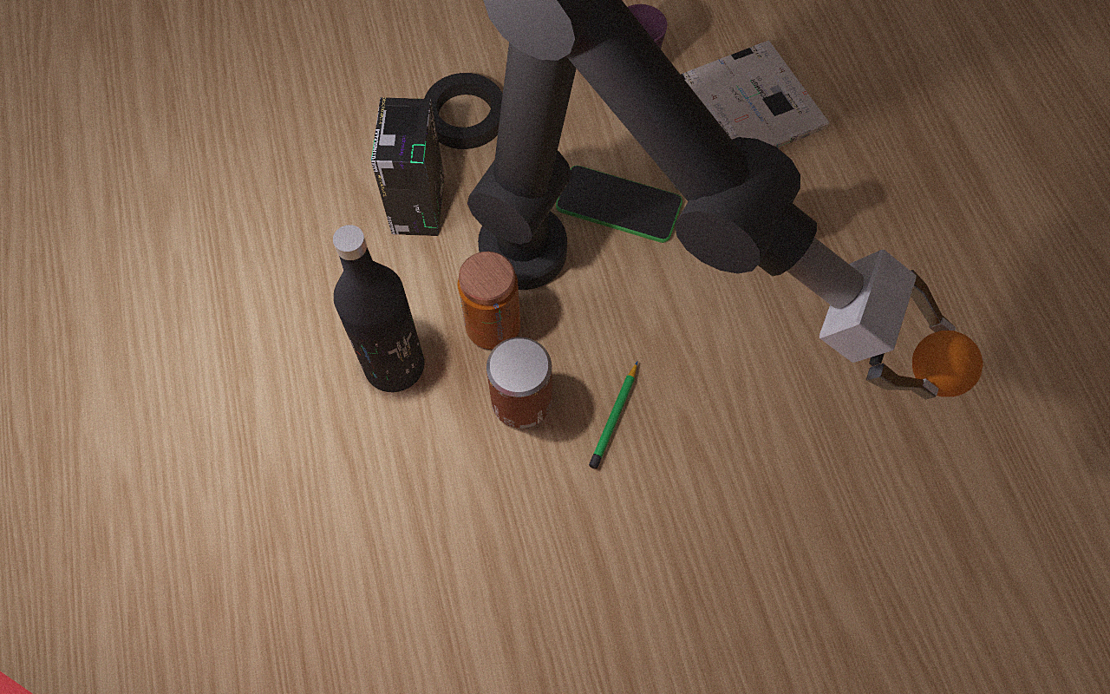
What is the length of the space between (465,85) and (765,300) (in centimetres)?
51.9

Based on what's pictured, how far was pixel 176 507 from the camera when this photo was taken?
3.749 ft

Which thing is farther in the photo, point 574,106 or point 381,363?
point 574,106

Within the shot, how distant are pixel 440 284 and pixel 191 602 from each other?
0.481 meters

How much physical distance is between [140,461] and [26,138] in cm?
53.2

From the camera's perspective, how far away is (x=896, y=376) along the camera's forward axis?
3.161 ft

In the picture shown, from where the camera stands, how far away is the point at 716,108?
1.375 metres

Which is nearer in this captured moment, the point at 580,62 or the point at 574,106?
the point at 580,62

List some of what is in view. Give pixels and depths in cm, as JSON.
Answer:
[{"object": "marker", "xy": [613, 418], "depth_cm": 117.9}]

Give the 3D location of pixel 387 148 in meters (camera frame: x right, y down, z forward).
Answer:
(-0.199, -0.235, 1.158)

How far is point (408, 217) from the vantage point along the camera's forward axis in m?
1.260

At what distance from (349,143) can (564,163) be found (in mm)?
376

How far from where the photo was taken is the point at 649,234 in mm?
1292

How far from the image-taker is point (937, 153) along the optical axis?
1.357 meters

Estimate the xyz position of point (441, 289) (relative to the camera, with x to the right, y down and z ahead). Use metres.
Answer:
(-0.147, -0.075, 1.266)

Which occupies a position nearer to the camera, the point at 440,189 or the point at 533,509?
the point at 533,509

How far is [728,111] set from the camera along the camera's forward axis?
1.373 meters

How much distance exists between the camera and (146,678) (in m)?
1.062
